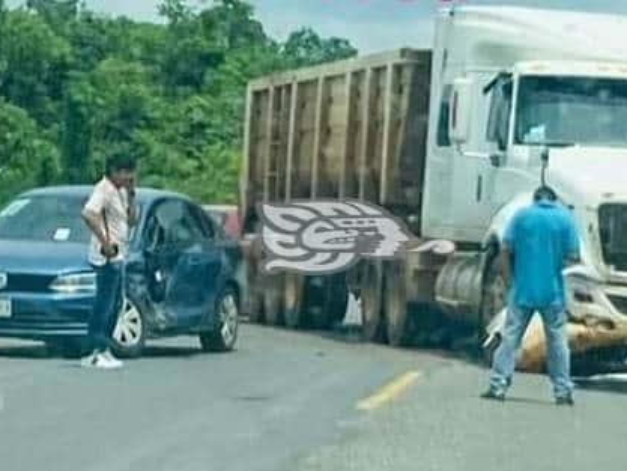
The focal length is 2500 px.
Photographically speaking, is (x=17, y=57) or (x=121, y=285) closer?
(x=121, y=285)

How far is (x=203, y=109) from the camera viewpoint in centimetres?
6581

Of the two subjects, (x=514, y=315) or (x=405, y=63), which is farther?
(x=405, y=63)

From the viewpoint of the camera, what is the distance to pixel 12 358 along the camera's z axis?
21577mm

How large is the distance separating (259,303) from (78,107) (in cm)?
3149

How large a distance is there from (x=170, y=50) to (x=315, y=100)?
3878 cm

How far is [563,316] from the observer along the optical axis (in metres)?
19.0

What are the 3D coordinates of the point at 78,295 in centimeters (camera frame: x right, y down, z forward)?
(-201, 52, 2146)

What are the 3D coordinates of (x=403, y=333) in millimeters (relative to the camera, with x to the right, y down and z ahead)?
(969, 1050, 26847)

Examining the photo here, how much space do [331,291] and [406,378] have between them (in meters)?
10.7

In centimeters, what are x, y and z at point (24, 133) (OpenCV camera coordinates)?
(-711, -252, 6169)

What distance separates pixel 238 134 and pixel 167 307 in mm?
41678

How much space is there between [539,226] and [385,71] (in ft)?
30.5

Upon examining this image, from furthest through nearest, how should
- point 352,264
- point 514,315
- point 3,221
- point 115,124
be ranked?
point 115,124 → point 352,264 → point 3,221 → point 514,315

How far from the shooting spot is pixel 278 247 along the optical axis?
33.4 meters

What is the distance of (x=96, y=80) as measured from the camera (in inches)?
2607

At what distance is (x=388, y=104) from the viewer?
2783cm

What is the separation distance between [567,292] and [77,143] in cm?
4454

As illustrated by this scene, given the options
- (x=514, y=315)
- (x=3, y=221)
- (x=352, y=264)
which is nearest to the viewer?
(x=514, y=315)

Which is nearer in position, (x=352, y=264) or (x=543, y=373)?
(x=543, y=373)

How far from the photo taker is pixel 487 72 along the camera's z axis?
24397 mm

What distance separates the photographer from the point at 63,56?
6731cm

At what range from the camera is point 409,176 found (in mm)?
27455
